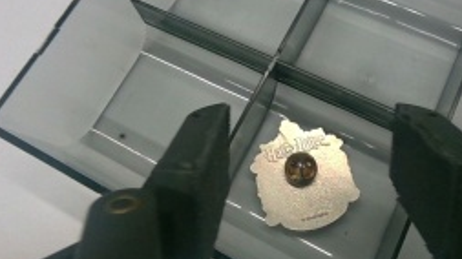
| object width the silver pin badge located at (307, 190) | 3.2 centimeters |
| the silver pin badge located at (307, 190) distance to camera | 13.9 centimeters |
